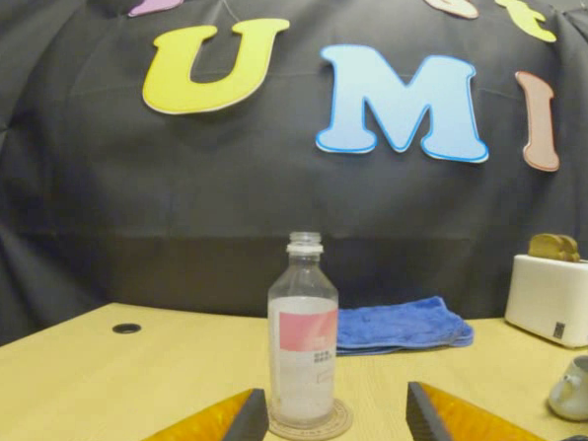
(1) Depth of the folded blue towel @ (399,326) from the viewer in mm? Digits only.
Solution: 502
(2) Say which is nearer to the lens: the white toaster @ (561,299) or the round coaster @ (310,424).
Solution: round coaster
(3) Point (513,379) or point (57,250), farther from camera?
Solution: point (57,250)
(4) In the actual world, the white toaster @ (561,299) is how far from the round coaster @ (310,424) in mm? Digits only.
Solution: 496
